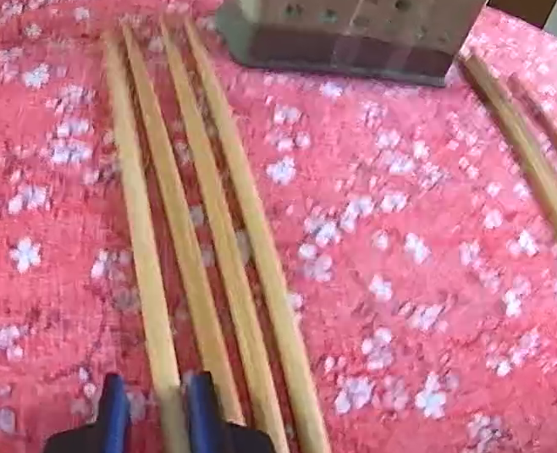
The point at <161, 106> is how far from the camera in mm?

196 millimetres.

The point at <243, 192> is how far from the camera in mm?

171 millimetres.

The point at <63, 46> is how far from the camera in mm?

206 millimetres.

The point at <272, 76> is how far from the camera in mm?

230 millimetres.

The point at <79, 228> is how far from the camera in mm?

148 millimetres.

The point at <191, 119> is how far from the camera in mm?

190 millimetres.

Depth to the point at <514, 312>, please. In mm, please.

181 millimetres.

